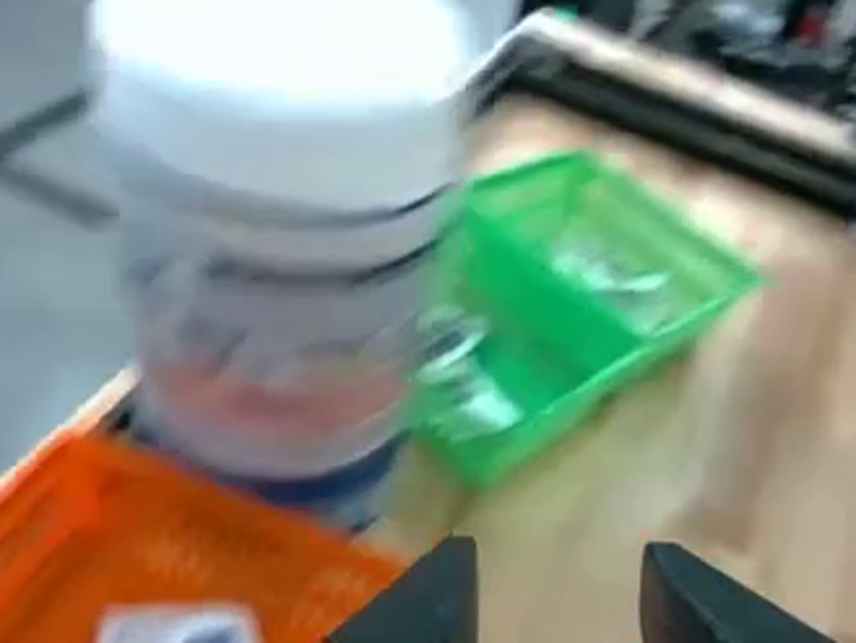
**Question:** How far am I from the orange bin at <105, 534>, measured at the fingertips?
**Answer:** It measures 11.3 inches.

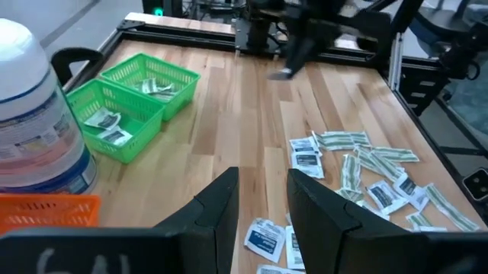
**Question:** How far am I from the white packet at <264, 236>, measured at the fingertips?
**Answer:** It measures 10.2 inches.

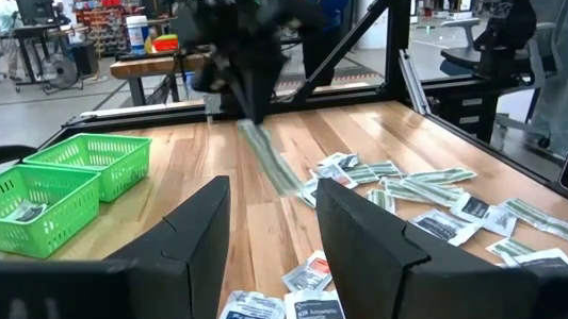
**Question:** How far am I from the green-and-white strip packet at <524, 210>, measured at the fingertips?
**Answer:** It measures 15.7 inches.

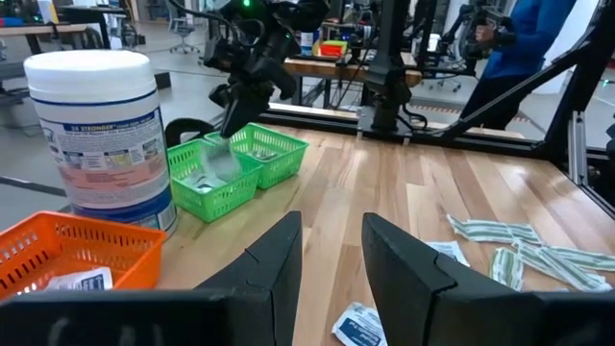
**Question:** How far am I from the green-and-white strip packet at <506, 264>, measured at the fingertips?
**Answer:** It measures 14.5 inches.

